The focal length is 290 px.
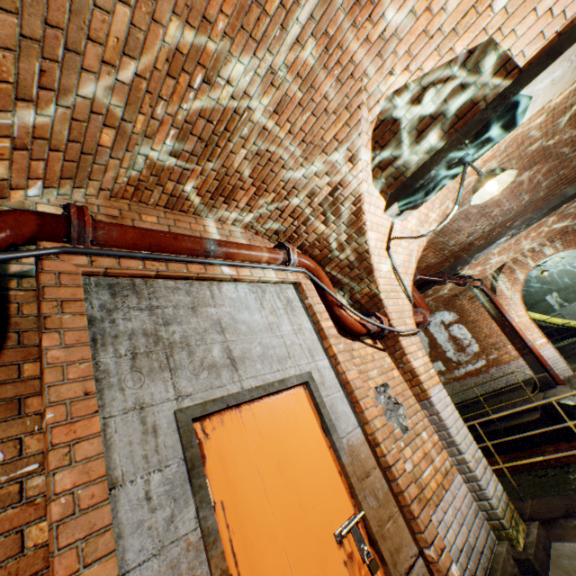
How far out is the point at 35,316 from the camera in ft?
5.40

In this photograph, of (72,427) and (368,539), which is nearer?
(72,427)

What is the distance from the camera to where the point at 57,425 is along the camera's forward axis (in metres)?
1.32

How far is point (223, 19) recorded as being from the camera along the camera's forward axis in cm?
175

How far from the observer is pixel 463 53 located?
240 centimetres

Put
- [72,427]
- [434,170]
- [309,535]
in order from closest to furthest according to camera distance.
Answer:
[72,427], [309,535], [434,170]

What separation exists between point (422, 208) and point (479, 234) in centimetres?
348

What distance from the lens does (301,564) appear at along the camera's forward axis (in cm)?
171

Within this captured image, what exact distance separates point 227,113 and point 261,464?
257cm

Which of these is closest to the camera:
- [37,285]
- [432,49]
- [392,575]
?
[37,285]

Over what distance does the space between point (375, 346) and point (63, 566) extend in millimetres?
3362

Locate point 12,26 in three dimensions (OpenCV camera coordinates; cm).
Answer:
(-122, -116, 127)

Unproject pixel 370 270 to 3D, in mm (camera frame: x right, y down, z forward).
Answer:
(1046, -223, 3658)

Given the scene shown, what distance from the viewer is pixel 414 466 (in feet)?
9.54

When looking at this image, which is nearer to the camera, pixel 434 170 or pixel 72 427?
pixel 72 427

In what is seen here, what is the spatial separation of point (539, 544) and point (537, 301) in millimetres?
19375

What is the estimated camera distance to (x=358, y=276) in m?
3.75

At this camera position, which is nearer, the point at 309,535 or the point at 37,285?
the point at 37,285

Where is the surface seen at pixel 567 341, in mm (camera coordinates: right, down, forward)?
(13190, 2528, 13594)

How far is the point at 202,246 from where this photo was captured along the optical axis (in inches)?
100

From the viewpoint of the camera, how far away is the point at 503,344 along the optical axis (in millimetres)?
10688

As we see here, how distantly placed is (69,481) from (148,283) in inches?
49.0

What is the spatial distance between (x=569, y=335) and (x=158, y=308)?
22699mm
